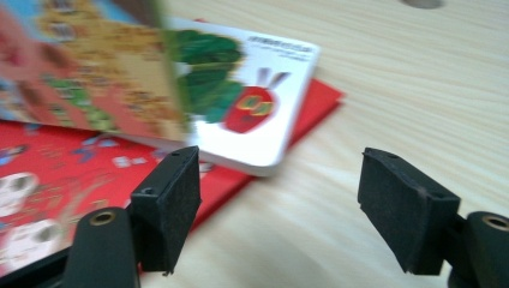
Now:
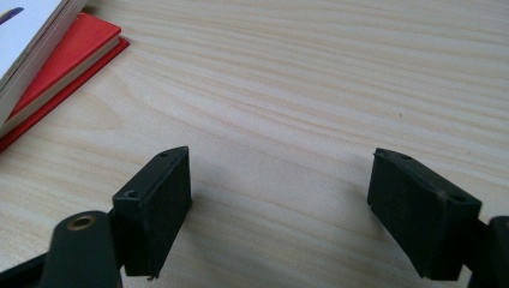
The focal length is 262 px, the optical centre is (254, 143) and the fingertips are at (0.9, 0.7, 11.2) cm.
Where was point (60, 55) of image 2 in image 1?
[307, 108]
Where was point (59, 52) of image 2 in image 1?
[306, 105]
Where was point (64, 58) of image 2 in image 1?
[308, 110]
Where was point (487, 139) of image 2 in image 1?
out of view
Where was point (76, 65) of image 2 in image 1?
[315, 116]
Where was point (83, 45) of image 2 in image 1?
[319, 102]
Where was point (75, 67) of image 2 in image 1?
[314, 117]
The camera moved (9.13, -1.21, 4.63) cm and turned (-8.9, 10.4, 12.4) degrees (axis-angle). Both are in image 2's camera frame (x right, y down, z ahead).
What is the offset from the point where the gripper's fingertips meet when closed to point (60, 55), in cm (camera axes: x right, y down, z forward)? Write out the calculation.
Same point in image 1: (307, 108)
Lens distortion: small
With the camera's turn undone = (307, 108) rotated by (8.9, -10.4, -12.4) degrees = (247, 61)
Parallax in x = 247 - 60 = 187 px
Pixels from centre = 247 - 254 = -7 px
Depth = (focal length * move right - pixels from centre * move ahead) / parallax = (262 * 9.13 - (-7) * 4.63) / 187 = (2392.06 - (-32.41)) / 187 = 2424.47 / 187 = 13.0 cm
Right of the camera = (x - centre x) * depth / focal length = (60 - 254) * 13.0 / 262 = -9.6 cm
Down from the camera = (y - centre y) * depth / focal length = (55 - 143) * 13.0 / 262 = -4.4 cm
Offset = (right, down, depth) - fingertips = (-9.6, -4.4, 13.0) - (0.9, 0.7, 11.2) = (-10.5, -5.1, 1.8) cm
Between the fingers? no
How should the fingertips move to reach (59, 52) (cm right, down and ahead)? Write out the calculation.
Same point in image 1: (306, 105)
Lens distortion: small
With the camera's turn undone = (306, 105) rotated by (8.9, -10.4, -12.4) degrees = (245, 58)
Parallax in x = 245 - 59 = 186 px
Pixels from centre = 245 - 254 = -9 px
Depth = (focal length * move right - pixels from centre * move ahead) / parallax = (262 * 9.13 - (-9) * 4.63) / 186 = (2392.06 - (-41.67)) / 186 = 2433.73 / 186 = 13.1 cm
Right of the camera = (x - centre x) * depth / focal length = (59 - 254) * 13.1 / 262 = -9.8 cm
Down from the camera = (y - centre y) * depth / focal length = (52 - 143) * 13.1 / 262 = -4.5 cm
Offset = (right, down, depth) - fingertips = (-9.8, -4.5, 13.1) - (0.9, 0.7, 11.2) = (-10.7, -5.2, 1.9) cm
Between the fingers? no
